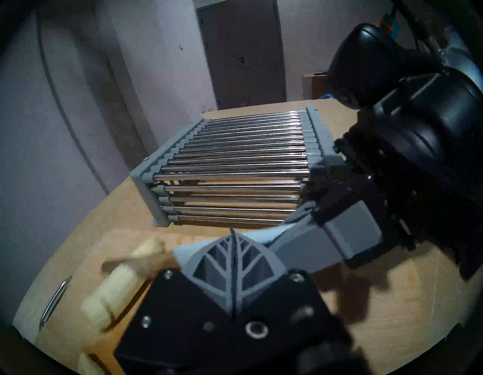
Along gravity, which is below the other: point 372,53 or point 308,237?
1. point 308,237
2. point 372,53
1
